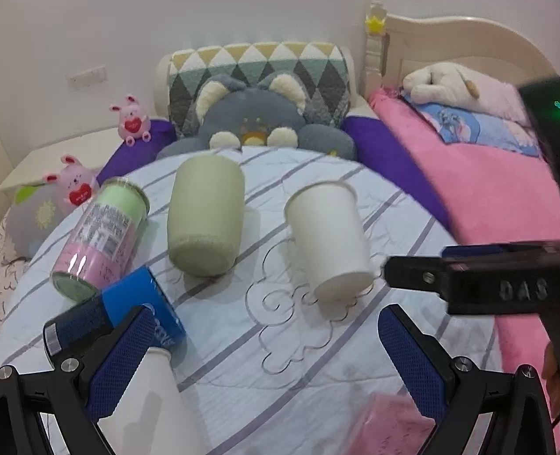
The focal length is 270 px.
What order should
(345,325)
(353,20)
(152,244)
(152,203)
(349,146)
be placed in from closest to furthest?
(345,325)
(152,244)
(152,203)
(349,146)
(353,20)

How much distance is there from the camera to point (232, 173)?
0.846 feet

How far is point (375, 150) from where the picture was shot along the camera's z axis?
675 millimetres

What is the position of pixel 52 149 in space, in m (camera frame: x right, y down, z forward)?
(-1.227, -0.431, 1.037)

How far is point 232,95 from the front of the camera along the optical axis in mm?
762

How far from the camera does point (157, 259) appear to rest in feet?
0.83

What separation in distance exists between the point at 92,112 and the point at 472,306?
1486mm

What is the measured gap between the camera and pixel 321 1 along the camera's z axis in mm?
747

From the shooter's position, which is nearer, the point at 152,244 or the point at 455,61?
the point at 152,244

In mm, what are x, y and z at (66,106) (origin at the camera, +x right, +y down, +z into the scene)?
(-1075, -624, 957)

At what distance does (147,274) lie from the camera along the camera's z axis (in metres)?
0.17

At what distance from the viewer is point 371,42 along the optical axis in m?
0.85

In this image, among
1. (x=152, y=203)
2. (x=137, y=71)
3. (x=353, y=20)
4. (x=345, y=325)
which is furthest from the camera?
(x=137, y=71)

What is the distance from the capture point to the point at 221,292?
0.754ft

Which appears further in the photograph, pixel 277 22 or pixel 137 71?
pixel 137 71

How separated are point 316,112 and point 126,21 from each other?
2.883 feet

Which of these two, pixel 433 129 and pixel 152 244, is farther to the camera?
pixel 433 129

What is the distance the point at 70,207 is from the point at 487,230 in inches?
36.36

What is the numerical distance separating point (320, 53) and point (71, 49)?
1110 mm

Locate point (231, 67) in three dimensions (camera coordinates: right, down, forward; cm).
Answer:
(-16.2, -55.6, 81.3)

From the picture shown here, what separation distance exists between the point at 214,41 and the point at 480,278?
3.702 feet

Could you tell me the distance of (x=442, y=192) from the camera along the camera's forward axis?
57.3 centimetres

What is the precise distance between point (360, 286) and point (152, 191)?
0.921 feet
